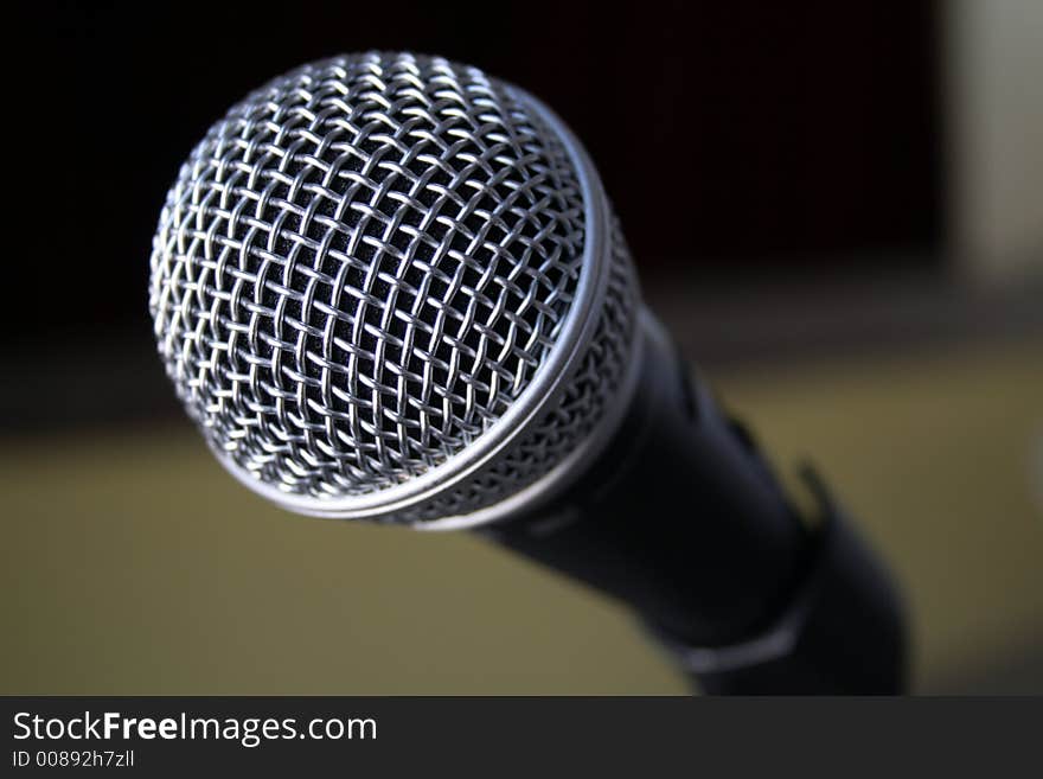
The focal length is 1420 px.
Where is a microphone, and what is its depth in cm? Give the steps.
Position in the image: (487, 366)
Endpoints: (203, 141), (902, 687)
Apparent size = √((902 - 203)² + (687 - 141)²) = 887 px
Real size ≈ 9.5 cm
Depth = focal length × real size / apparent size = 1420 × 9.5 / 887 = 15.2 cm
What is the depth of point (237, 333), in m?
0.15
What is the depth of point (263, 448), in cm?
15.4
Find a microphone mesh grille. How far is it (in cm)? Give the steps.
Position in the image: (366, 270)
Endpoints: (224, 448), (509, 89)
Apparent size = √((509 - 224)² + (448 - 89)²) = 458 px
Real size ≈ 4.8 cm
Depth = focal length × real size / apparent size = 1420 × 4.8 / 458 = 14.9 cm
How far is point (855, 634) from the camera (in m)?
0.20
